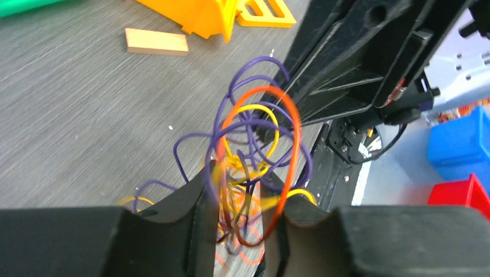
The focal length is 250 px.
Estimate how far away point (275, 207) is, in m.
0.083
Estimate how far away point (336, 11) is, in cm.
12.3
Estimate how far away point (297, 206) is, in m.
0.081
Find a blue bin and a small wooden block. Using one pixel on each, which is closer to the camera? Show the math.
Blue bin: pixel (458, 149), depth ≈ 56.2 cm
Small wooden block: pixel (147, 41), depth ≈ 30.6 cm
Depths: 30.6 < 56.2
Closer to the camera: small wooden block
